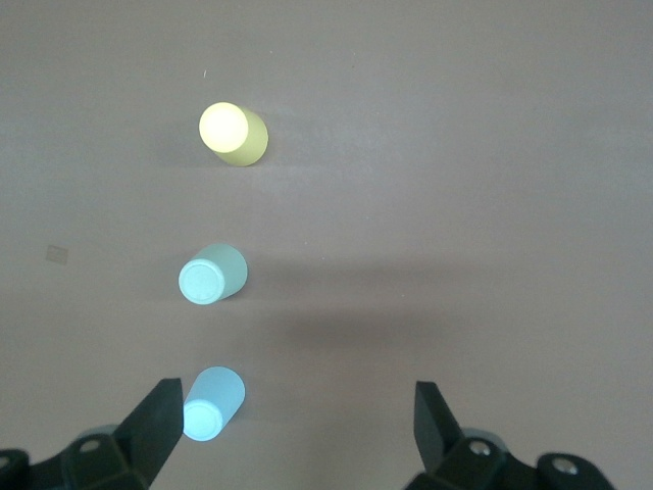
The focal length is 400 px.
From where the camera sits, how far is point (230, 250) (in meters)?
0.535

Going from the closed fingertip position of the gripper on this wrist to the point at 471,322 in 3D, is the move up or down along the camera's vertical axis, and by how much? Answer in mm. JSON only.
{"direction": "down", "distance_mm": 47}

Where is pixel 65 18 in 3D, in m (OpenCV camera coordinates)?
(-0.347, -0.300, 0.516)

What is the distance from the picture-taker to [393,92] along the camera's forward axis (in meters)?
0.522

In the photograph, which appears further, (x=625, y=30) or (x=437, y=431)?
(x=625, y=30)

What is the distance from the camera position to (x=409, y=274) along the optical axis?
55.1cm

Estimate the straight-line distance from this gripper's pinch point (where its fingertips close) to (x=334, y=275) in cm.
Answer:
39.0

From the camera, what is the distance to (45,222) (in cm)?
54.9

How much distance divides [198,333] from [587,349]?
557mm

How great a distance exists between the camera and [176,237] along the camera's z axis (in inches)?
21.67

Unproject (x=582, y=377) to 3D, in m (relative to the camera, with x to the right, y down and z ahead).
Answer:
(0.365, 0.188, 0.564)

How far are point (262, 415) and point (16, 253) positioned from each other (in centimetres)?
42.1

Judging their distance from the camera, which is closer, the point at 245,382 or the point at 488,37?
the point at 488,37

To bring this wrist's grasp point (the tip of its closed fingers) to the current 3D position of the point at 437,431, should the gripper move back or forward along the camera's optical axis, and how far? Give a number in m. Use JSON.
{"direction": "back", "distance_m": 0.047}

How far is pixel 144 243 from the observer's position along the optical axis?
1.810 feet

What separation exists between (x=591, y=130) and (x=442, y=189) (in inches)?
8.35

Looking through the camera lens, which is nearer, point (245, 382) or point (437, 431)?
point (437, 431)

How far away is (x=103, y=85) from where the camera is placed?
20.71 inches

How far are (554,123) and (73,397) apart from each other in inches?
30.94

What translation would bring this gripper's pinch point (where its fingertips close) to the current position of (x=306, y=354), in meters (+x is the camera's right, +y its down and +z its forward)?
(-0.022, 0.096, 0.404)

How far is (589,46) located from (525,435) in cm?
54.6

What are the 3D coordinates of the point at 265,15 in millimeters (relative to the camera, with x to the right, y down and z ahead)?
(-83, -302, 513)

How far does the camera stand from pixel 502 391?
1.866 feet

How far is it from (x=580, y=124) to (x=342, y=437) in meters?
0.550

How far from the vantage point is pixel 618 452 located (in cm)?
57.6
